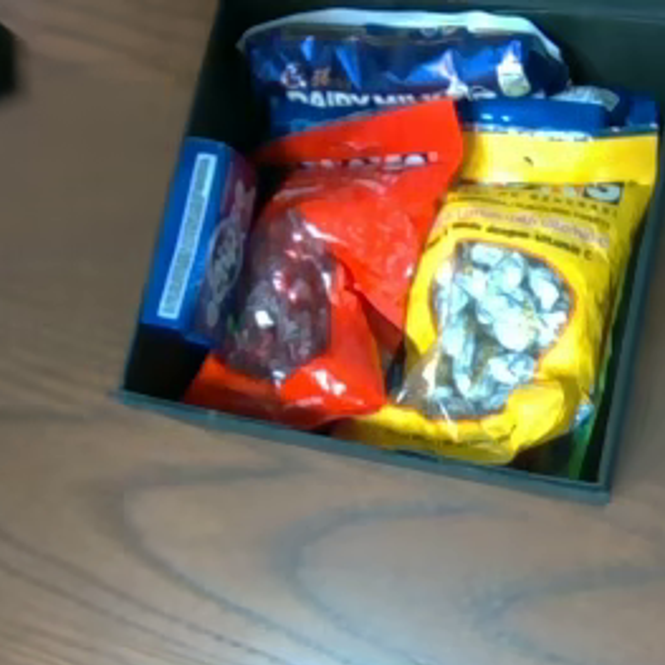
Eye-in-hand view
the yellow packet end-to-end length (centimetres)	14
the yellow packet_width (centimetres)	8
the yellow packet distance from viewpoint (centimetres)	32
